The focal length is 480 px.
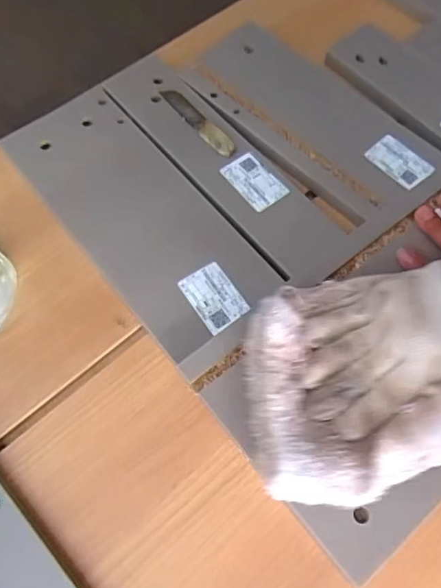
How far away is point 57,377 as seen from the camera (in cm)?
39.8

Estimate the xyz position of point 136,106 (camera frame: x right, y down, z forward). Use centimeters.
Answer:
(-8.6, -19.0, 49.0)

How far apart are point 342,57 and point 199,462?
1.461ft

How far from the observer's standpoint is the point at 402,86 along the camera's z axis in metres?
0.52

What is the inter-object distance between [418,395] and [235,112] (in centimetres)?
32.9

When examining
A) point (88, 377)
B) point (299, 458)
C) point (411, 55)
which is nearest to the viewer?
point (299, 458)

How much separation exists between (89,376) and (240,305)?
0.462 ft

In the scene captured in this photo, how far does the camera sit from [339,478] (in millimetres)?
312

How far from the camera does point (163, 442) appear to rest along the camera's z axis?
0.37 m

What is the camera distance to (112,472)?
1.193 ft

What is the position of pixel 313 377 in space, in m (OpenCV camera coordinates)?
(0.068, 0.061, 0.347)

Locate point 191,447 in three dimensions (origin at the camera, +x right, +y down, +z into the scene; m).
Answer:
(-0.023, 0.121, 0.374)

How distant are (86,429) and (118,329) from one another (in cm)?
8.6

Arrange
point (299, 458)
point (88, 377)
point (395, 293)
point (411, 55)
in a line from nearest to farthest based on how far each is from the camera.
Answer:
point (299, 458) → point (395, 293) → point (88, 377) → point (411, 55)

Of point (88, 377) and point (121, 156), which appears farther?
point (121, 156)

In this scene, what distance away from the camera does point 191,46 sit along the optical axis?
53.4cm

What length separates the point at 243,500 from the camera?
36.0cm

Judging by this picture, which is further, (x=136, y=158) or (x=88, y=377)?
(x=136, y=158)

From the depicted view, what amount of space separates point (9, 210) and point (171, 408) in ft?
0.79

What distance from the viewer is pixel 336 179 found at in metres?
0.47

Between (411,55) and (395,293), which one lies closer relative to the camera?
(395,293)

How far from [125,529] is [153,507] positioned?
0.083ft

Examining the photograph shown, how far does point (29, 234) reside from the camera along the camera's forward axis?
0.45 m
